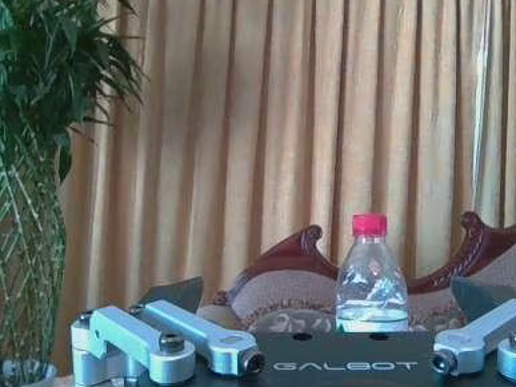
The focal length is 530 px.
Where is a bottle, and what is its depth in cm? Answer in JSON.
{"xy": [371, 274], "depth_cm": 46.2}
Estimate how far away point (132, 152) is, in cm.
248.9
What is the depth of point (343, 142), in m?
2.436
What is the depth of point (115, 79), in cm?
211.3
